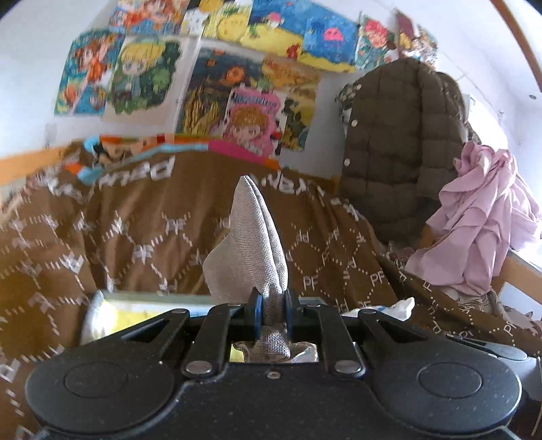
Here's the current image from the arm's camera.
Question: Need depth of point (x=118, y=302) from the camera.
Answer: Somewhere near 0.286m.

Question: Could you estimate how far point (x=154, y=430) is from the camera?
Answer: Around 0.035m.

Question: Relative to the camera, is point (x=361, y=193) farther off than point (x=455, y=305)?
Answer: yes

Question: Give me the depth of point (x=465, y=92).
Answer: That's 1.222m.

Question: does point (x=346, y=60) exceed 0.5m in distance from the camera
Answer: yes

